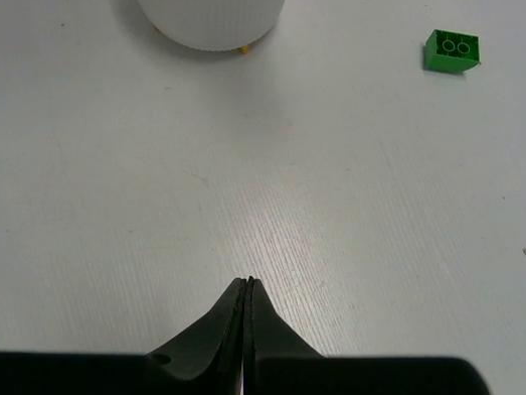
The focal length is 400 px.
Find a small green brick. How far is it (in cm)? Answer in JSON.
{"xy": [450, 51], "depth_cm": 39.5}
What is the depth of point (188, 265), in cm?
33.9
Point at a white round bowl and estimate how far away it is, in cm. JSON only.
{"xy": [201, 22], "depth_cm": 33.2}
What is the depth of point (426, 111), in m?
0.400
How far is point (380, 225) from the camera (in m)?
0.366
